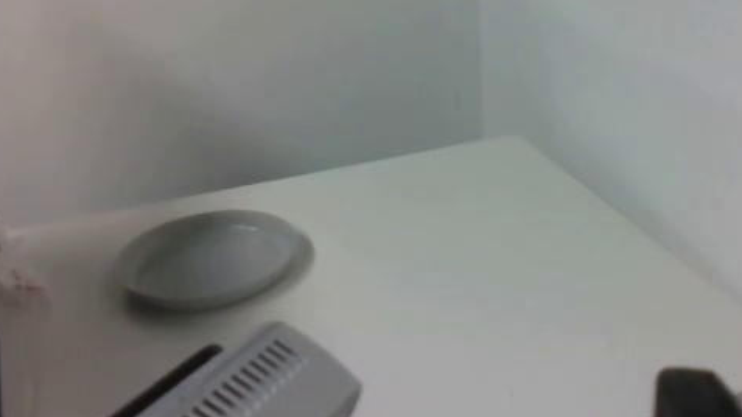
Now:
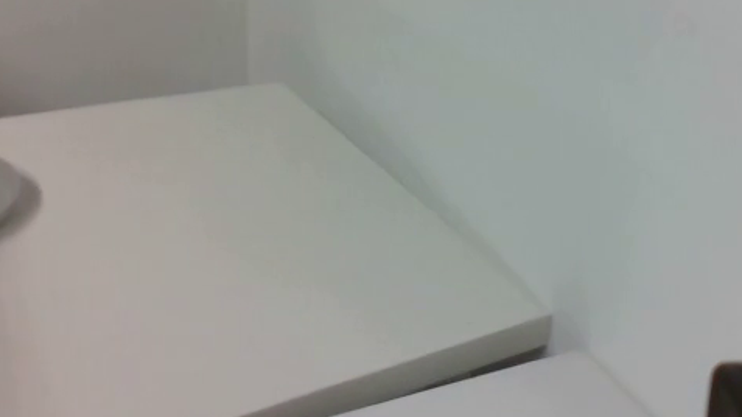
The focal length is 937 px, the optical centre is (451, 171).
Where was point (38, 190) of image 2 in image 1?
[311, 245]
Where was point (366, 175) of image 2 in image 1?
[611, 223]
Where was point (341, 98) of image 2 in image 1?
[582, 148]
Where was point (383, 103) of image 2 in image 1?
[626, 151]
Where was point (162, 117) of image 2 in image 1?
[415, 173]
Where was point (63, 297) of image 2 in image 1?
[339, 344]
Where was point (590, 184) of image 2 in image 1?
out of view
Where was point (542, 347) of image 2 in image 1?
out of view
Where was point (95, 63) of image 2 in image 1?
[353, 125]
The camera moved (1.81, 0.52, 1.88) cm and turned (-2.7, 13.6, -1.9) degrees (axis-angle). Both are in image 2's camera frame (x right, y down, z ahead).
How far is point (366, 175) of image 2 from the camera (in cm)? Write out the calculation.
Same point in image 1: (611, 223)
Lens distortion: small
Without the rotation = (611, 223) rotated by (2.7, -13.6, 1.9) degrees = (386, 180)
Disparity in x = 386 − 366 = 20 px
Pixels from centre = 386 − 451 = -65 px
Depth = (focal length × move right − pixels from centre × move ahead) ÷ disparity = (937 × 1.81 − (-65) × 1.88) ÷ 20 = (1695.97 − (-122.2)) ÷ 20 = 1818.17 ÷ 20 = 90.9 cm
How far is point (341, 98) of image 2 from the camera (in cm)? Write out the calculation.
Same point in image 1: (582, 148)
Lens distortion: small
Without the rotation = (582, 148) rotated by (2.7, -13.6, 1.9) degrees = (360, 104)
Disparity in x = 360 − 341 = 19 px
Pixels from centre = 360 − 451 = -91 px
Depth = (focal length × move right − pixels from centre × move ahead) ÷ disparity = (937 × 1.81 − (-91) × 1.88) ÷ 19 = (1695.97 − (-171.08)) ÷ 19 = 1867.05 ÷ 19 = 98.3 cm
